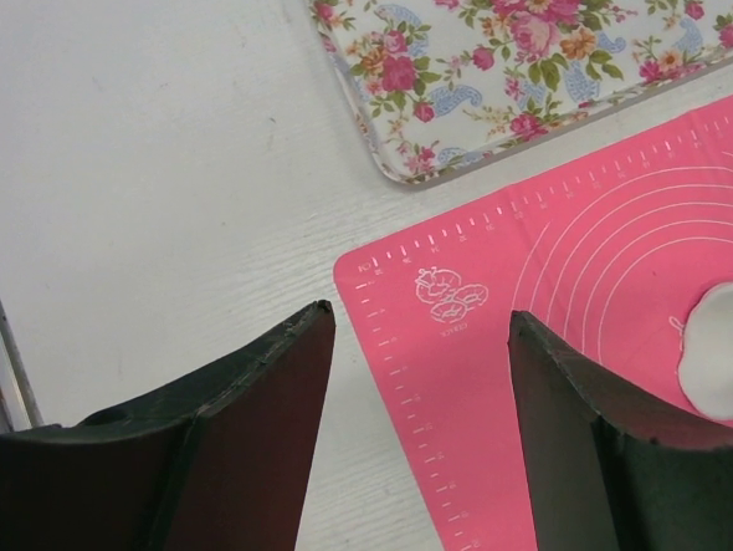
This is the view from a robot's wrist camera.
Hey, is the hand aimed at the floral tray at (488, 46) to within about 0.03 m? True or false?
False.
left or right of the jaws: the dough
Right.
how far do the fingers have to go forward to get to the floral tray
0.257 m.
